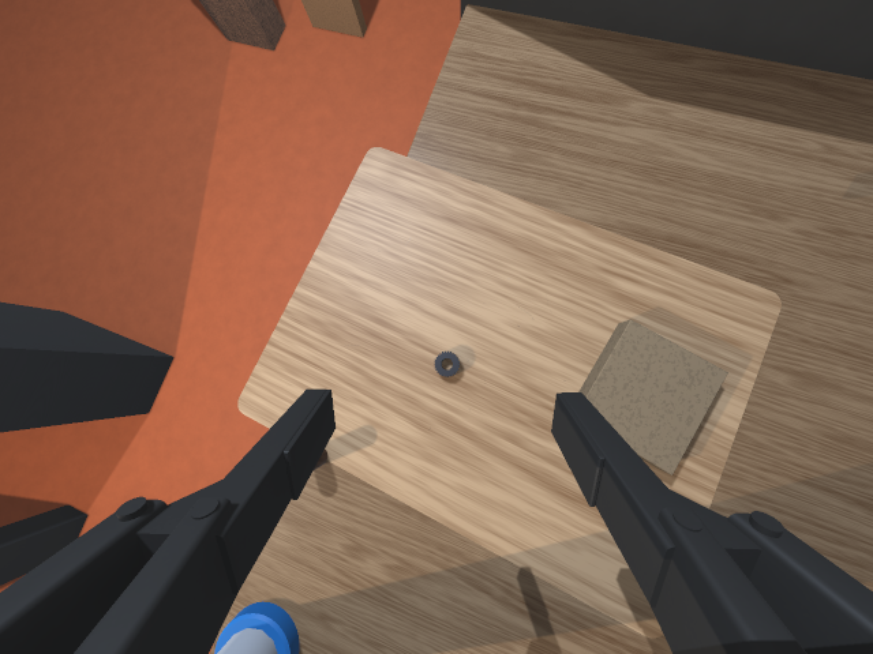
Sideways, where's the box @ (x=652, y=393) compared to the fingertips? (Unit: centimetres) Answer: 22.3 cm to the right
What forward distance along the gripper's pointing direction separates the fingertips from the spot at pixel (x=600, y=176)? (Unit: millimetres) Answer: approximately 349 mm
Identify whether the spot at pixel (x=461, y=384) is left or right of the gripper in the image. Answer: right
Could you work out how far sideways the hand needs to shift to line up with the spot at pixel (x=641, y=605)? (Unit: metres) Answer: 0.212 m to the right
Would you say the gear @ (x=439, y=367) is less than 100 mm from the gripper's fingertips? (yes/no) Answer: no
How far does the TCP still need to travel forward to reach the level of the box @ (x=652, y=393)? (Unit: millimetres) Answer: approximately 198 mm
